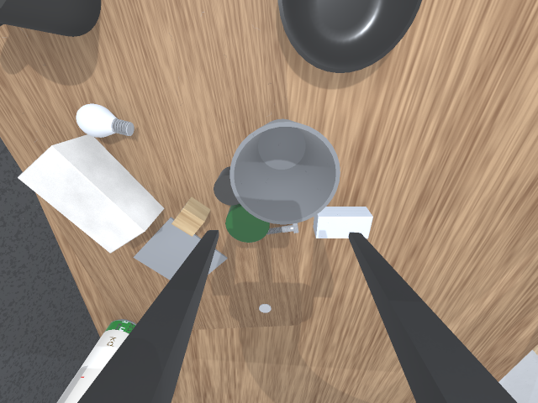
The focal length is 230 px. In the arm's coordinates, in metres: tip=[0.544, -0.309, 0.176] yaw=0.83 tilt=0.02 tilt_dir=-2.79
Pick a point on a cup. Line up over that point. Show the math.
Cup: pixel (285, 172)
Where the gripper would land: (281, 182)
Gap right in the image ≈ 0.005 m
Gap up in the image ≈ 0.003 m
Image right, in the arm's axes = (cos(yaw), sin(yaw)) = (cos(0.83), sin(0.83)) = (0.675, 0.738)
Image up, in the arm's axes = (-sin(yaw), cos(yaw)) = (-0.738, 0.675)
Move = gap right × image right + gap up × image up = 0.005 × (0.675, 0.738) + 0.003 × (-0.738, 0.675) = (0.001, 0.006) m
Goal = tip + move = (0.544, -0.309) + (0.001, 0.006) = (0.545, -0.303) m
Distance to move = √(0.001² + 0.006²) = 0.006 m
Lined up already (within 0.02 m)? 0.006 < 0.02, so yes
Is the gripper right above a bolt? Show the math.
Bolt: pixel (284, 229)
Where the gripper would land: (281, 182)
Gap right in the image ≈ 0.007 m
Gap up in the image ≈ -0.072 m
Image right, in the arm's axes = (cos(yaw), sin(yaw)) = (cos(0.83), sin(0.83)) = (0.675, 0.738)
Image up, in the arm's axes = (-sin(yaw), cos(yaw)) = (-0.738, 0.675)
Move = gap right × image right + gap up × image up = 0.007 × (0.675, 0.738) + (-0.072) × (-0.738, 0.675) = (0.058, -0.043) m
Goal = tip + move = (0.544, -0.309) + (0.058, -0.043) = (0.602, -0.352) m
Distance to move = √(0.058² + (-0.043)²) = 0.072 m
Lined up (within 0.02 m)? 0.072 ≥ 0.02, so no
